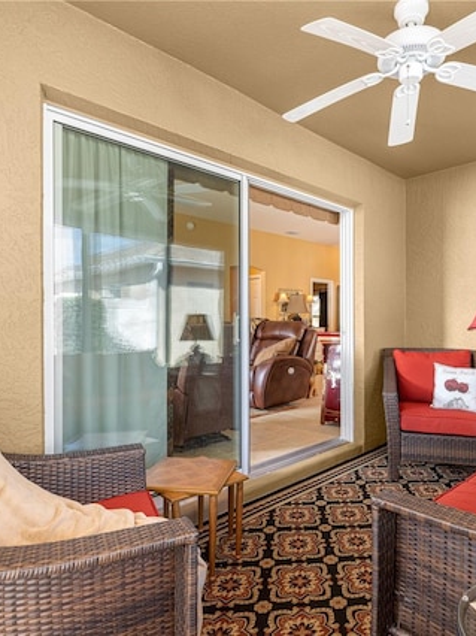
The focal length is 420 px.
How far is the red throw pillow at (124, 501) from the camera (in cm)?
162.0
